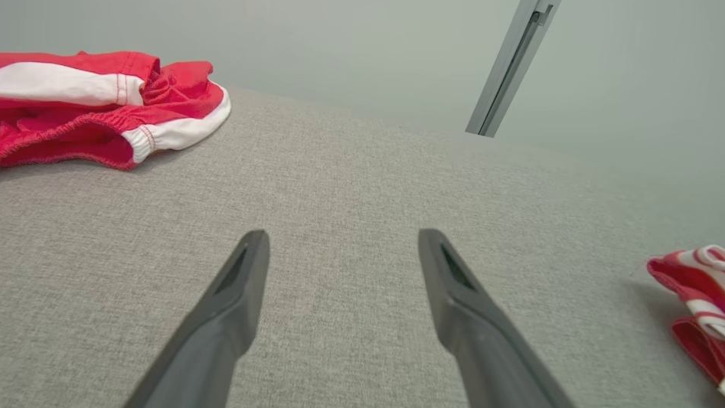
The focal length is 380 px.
Query: Which one's nearer, the shorts at (16, 106) or the spot at (14, 277)?
Result: the spot at (14, 277)
Query: How far apart, point to point, are the spot at (14, 277) and the shorts at (16, 106)? Roughly is fine.
Result: 121 mm
Query: Is the spot at (219, 226) in front of the spot at (622, 235), as seen from the camera?
Result: yes
Query: How far is the spot at (231, 27) from me, looking through this camera? Roughly is fine.
Result: 681 mm
Query: Of the spot at (674, 295) and the spot at (637, 182), which is a longer way from the camera?
Result: the spot at (637, 182)
Query: How far away from the viewer does the spot at (516, 264) sit? Roughly is fine.
Result: 253 mm
